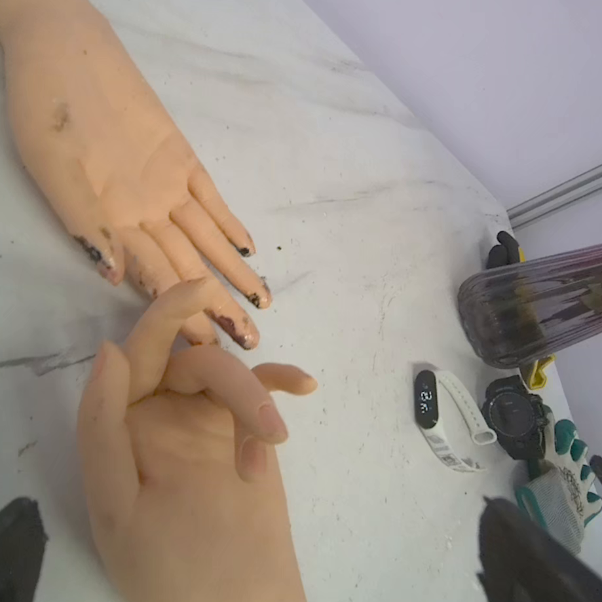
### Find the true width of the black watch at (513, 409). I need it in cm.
4.9cm

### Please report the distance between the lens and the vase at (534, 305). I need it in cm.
45.2cm

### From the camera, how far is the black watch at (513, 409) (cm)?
41.7cm

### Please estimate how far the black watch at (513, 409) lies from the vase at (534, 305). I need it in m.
0.105m

